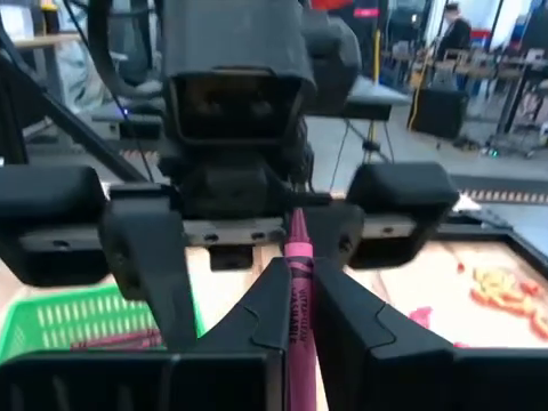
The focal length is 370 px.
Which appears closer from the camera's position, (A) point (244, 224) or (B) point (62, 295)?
(A) point (244, 224)

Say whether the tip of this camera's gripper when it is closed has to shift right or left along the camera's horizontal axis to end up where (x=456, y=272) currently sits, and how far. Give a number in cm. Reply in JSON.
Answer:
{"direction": "right", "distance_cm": 23.8}

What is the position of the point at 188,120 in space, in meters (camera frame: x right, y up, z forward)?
(-0.032, 0.032, 0.138)

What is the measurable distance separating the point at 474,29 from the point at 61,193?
4.89 metres

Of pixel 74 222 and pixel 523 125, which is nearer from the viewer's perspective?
pixel 74 222

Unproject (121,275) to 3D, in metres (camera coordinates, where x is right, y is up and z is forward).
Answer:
(-0.062, -0.029, 0.149)

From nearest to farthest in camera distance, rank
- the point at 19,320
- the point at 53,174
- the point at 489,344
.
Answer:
1. the point at 53,174
2. the point at 19,320
3. the point at 489,344

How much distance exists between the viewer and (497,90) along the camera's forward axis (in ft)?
14.02

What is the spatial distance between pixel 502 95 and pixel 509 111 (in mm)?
200

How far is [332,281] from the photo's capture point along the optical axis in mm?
88

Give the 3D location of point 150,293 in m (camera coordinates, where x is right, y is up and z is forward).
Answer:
(-0.042, -0.030, 0.125)

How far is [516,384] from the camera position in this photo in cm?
3.6

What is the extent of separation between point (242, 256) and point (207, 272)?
29.8cm

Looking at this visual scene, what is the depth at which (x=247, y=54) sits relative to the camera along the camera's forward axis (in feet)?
0.40

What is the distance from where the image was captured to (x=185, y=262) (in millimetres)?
132

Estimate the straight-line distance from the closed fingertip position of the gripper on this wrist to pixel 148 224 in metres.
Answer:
0.06

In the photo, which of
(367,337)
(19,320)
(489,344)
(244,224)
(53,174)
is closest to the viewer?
(367,337)

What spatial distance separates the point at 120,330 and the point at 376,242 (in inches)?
10.81

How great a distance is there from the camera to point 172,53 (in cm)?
12.2

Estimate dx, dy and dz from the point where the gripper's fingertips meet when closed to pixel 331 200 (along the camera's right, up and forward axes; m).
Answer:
(0.014, 0.021, 0.042)

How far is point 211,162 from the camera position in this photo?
0.499ft

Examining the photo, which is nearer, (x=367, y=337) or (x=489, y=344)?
(x=367, y=337)

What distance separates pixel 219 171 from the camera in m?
0.15

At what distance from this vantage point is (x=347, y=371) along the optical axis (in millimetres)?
73

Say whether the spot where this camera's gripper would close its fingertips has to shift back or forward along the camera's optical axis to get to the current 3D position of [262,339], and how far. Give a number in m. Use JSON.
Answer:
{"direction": "back", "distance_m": 0.048}

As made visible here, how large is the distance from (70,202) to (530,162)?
15.451ft

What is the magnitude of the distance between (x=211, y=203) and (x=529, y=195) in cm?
361.4
